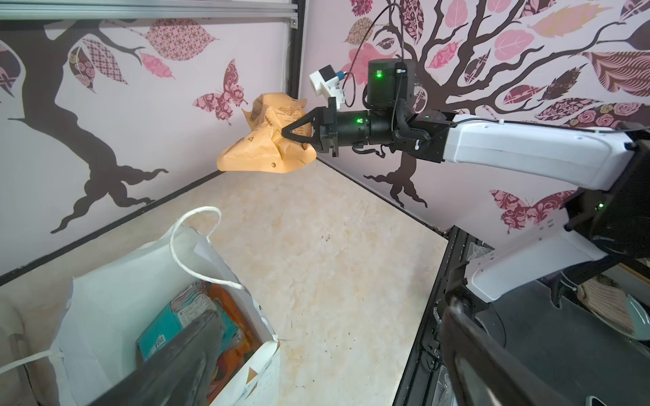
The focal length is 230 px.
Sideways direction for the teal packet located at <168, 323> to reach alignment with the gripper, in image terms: right.
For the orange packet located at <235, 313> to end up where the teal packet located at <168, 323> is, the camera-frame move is 3.6 inches to the left, 0.1 inches down and 0.9 inches back.
